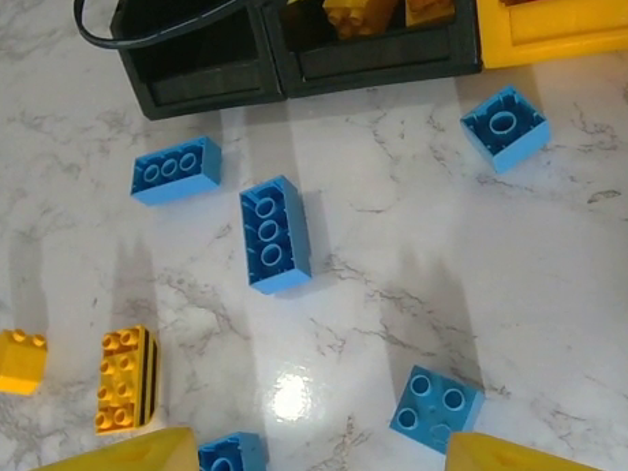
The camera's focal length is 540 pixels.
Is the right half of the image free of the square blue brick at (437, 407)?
no
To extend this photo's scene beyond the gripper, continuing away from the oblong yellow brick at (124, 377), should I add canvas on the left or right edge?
right
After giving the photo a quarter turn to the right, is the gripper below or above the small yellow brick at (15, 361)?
below
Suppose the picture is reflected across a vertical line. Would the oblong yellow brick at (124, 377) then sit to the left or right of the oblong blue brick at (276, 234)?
right
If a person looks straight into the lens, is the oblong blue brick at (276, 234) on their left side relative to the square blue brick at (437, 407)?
no
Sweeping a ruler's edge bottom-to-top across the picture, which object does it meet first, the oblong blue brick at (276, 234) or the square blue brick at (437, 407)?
the square blue brick
